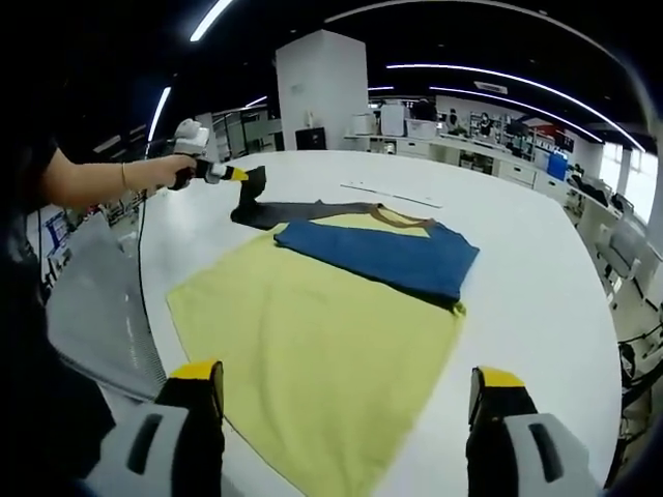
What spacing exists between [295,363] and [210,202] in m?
0.67

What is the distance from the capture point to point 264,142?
5.24 meters

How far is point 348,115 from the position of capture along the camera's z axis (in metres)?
2.60

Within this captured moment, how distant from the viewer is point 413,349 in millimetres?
194

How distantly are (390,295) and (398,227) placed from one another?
0.17 m

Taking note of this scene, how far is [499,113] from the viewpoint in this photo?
3.79 m

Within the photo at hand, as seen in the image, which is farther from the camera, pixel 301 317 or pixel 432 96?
pixel 432 96

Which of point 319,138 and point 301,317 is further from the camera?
point 319,138

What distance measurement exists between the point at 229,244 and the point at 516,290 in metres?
0.49

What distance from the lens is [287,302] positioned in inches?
9.93

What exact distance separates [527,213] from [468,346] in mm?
538

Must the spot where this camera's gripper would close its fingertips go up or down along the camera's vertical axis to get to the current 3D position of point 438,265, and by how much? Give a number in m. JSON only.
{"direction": "up", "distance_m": 0.056}

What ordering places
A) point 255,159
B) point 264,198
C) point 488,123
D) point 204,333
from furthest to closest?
point 488,123
point 255,159
point 264,198
point 204,333

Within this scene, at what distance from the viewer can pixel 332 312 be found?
239mm

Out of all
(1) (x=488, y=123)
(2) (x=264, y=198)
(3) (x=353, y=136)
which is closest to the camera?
(2) (x=264, y=198)

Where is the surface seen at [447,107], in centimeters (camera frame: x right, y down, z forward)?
(312.6, -479.9, 475.4)

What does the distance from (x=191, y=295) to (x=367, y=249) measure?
0.28m

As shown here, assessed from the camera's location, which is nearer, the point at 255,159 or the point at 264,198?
the point at 264,198

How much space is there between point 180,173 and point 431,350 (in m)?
0.48

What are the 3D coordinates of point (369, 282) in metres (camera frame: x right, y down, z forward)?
(0.033, 0.021, 0.275)

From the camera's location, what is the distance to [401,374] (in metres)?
0.17

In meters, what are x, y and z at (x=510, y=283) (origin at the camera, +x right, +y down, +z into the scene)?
(0.245, 0.025, 0.253)

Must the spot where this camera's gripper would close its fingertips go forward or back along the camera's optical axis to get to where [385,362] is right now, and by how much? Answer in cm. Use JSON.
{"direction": "forward", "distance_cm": 5.8}

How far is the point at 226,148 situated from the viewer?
4929 millimetres

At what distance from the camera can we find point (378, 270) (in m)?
0.28

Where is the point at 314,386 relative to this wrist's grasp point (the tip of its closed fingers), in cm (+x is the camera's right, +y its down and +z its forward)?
(-3.7, 5.1, 4.2)

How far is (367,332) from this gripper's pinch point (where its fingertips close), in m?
0.09
